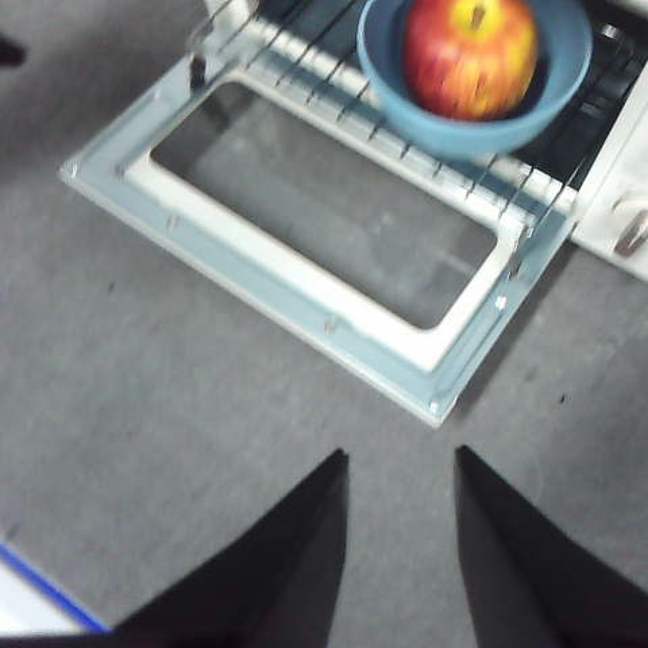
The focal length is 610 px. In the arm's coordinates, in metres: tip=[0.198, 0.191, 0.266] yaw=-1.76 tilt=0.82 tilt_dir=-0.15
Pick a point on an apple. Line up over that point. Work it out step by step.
Apple: at (470, 56)
Where the gripper would land: (410, 562)
Error right in the image ≈ 0.029 m
Error up in the image ≈ 0.225 m
Image right, in the arm's axes = (cos(yaw), sin(yaw)) = (cos(-1.76), sin(-1.76)) = (-0.188, -0.982)
Image up, in the arm's axes = (-sin(yaw), cos(yaw)) = (0.982, -0.188)
Move = error right × image right + error up × image up = 0.029 × (-0.188, -0.982) + 0.225 × (0.982, -0.188) = (0.215, -0.071) m
New position = tip + move = (0.198, 0.191) + (0.215, -0.071) = (0.413, 0.120) m
Length of the move = √(0.215² + (-0.071)²) = 0.226 m
Lined up already (within 0.02 m)? 0.226 ≥ 0.02, so no
